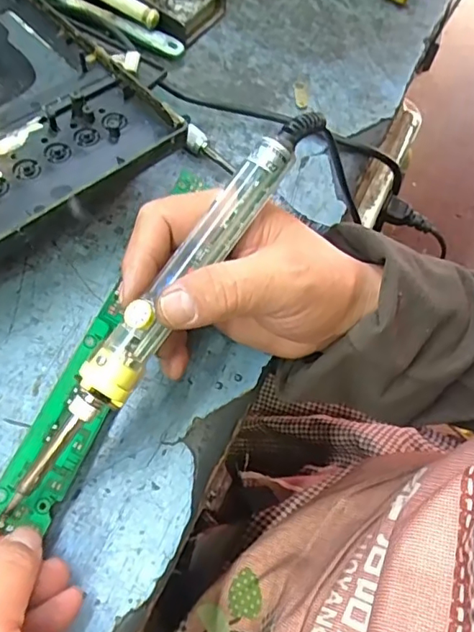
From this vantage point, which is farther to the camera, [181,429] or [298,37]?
[298,37]

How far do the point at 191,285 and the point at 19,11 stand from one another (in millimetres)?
276

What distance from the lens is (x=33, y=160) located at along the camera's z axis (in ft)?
1.052

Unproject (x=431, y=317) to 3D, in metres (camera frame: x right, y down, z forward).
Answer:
(0.108, 0.001, 0.306)

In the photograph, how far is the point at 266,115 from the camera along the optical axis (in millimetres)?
420

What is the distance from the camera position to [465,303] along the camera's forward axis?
0.325 meters

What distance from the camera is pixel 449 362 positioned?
32.4 cm

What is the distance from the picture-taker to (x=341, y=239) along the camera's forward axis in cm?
33.1

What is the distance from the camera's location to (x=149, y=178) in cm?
38.9

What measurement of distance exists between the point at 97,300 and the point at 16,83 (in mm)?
152

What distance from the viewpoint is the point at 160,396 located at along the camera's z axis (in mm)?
313

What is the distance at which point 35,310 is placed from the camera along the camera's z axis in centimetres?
33.4

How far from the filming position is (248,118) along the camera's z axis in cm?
41.8

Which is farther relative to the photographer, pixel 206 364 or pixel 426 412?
pixel 426 412

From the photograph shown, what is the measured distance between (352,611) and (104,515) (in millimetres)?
130

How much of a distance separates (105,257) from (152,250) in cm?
11.2

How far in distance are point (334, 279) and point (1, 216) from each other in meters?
0.183

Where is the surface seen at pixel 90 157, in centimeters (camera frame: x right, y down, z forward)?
(-8.9, -9.7, 33.0)

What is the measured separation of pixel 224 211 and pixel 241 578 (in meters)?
0.228

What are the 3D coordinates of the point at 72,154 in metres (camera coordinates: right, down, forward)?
(-0.099, -0.097, 0.327)

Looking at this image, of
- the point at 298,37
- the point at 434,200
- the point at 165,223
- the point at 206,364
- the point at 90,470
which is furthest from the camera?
the point at 434,200

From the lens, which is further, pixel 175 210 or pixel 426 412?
pixel 426 412

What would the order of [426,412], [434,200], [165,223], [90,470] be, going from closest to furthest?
1. [165,223]
2. [90,470]
3. [426,412]
4. [434,200]
